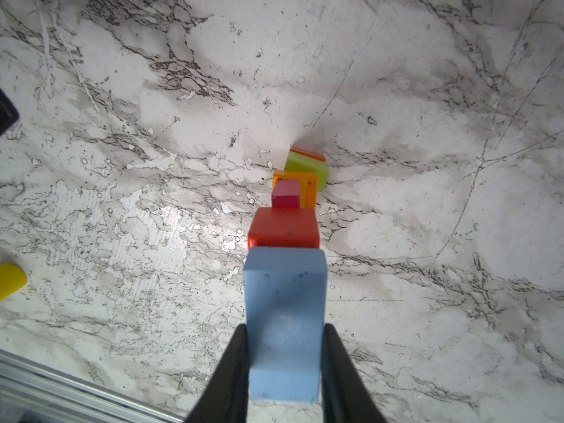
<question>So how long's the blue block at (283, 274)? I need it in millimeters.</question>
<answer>~57 mm</answer>
